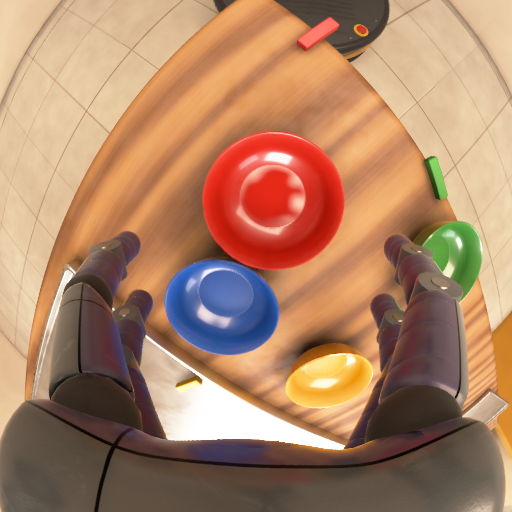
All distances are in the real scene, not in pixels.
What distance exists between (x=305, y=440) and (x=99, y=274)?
0.538m

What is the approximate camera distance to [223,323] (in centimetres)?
28.7

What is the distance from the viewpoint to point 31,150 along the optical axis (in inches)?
33.57

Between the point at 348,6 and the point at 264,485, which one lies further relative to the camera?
the point at 348,6

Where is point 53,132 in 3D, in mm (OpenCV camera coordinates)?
(-1034, -630, 826)

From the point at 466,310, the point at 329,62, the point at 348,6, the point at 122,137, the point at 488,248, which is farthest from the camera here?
the point at 488,248

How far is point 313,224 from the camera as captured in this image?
0.231m

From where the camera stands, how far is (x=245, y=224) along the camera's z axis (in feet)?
0.788

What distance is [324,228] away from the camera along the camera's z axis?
8.53 inches

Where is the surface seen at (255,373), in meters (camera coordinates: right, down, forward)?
(-0.001, 0.176, 0.336)

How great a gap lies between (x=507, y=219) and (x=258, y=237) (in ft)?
5.422

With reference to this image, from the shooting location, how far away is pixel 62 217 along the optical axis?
3.283ft

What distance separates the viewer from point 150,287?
0.937 feet

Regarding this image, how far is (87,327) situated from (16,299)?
2265 mm

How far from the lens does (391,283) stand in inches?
10.67

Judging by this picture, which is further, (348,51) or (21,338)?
(21,338)

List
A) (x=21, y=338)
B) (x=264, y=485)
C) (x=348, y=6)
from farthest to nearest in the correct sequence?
(x=21, y=338) → (x=348, y=6) → (x=264, y=485)

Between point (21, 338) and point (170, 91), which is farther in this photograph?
point (21, 338)

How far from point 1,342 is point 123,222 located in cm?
288.9

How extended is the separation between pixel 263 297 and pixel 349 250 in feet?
0.358

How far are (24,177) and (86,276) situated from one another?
62.73 inches

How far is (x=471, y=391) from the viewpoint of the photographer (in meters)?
0.386

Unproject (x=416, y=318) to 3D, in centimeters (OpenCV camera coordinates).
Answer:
(4.9, 1.9, 6.2)
